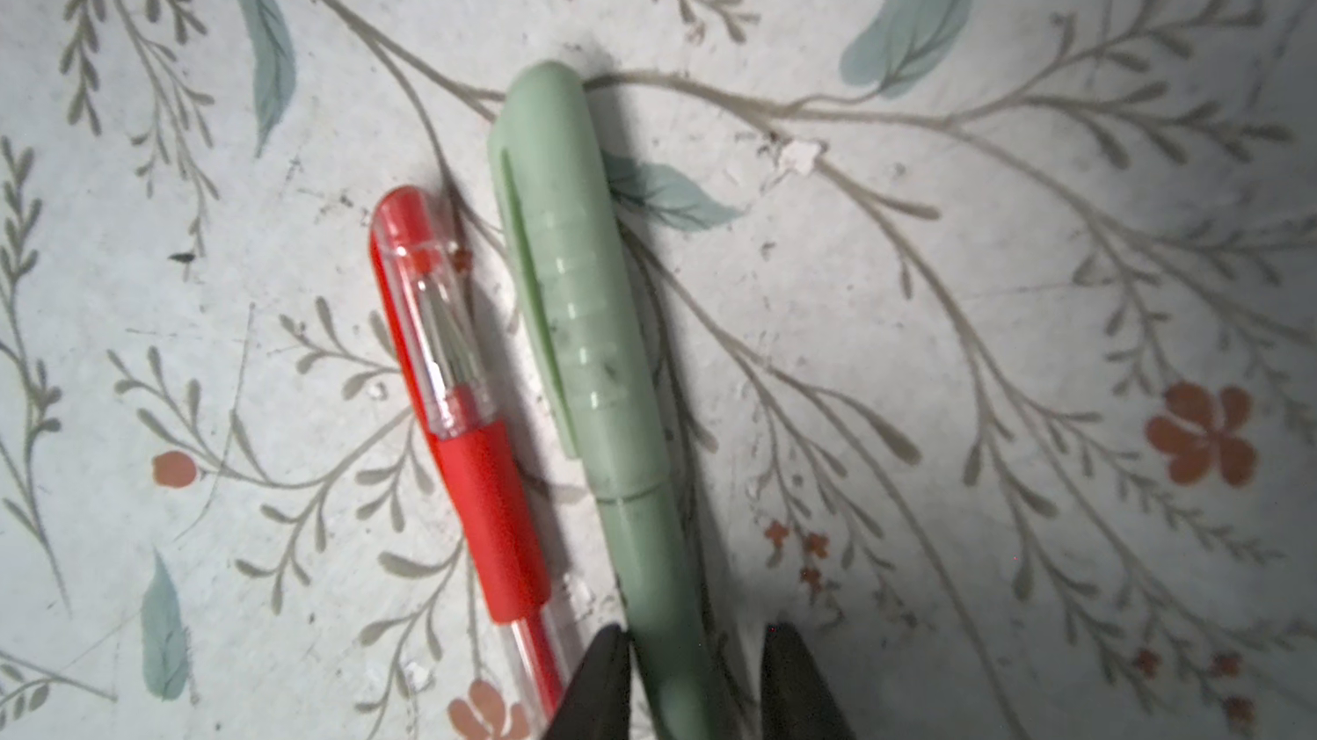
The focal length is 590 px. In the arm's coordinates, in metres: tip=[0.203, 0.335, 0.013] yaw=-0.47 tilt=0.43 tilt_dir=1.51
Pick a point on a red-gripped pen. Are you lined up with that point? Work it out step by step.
Red-gripped pen: at (480, 465)
Where the gripper would land: (710, 651)
Error right in the image: about -0.034 m
Error up in the image: about 0.030 m
Image right, in the arm's axes = (cos(yaw), sin(yaw)) = (cos(-0.47), sin(-0.47)) = (0.892, -0.453)
Image up, in the arm's axes = (-sin(yaw), cos(yaw)) = (0.453, 0.892)
Move = error right * image right + error up * image up = -0.034 * (0.892, -0.453) + 0.030 * (0.453, 0.892) = (-0.017, 0.042) m
Target = tip + move = (0.203, 0.335) + (-0.017, 0.042) = (0.186, 0.377) m
Length of the move = sqrt((-0.017)^2 + 0.042^2) = 0.045 m
Lined up (within 0.02 m)? 0.045 >= 0.02, so no
